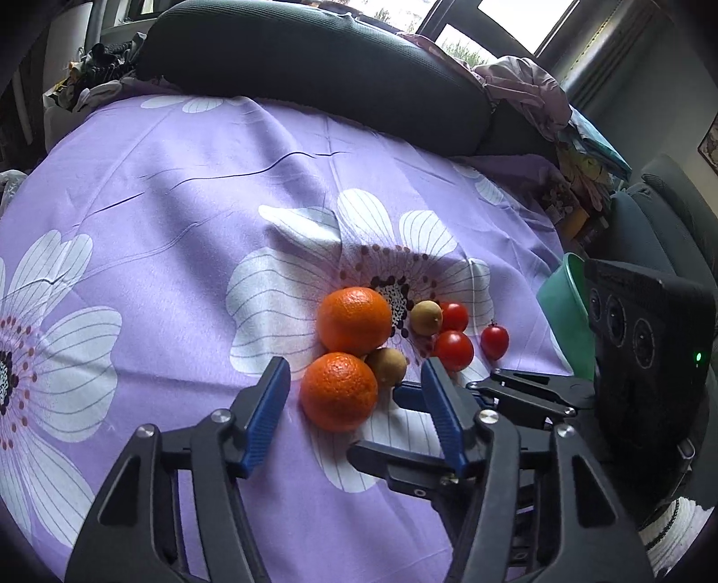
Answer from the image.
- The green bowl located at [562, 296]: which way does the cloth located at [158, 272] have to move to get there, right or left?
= right
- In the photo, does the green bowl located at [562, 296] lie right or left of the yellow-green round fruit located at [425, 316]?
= right
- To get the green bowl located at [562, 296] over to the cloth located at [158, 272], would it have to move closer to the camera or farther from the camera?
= closer
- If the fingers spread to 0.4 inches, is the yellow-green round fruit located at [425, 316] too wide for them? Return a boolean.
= true
